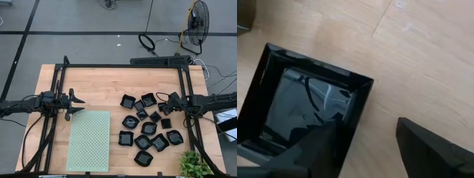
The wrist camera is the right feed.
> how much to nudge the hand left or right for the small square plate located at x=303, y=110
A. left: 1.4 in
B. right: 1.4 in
A
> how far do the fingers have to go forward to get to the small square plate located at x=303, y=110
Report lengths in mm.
7 mm.
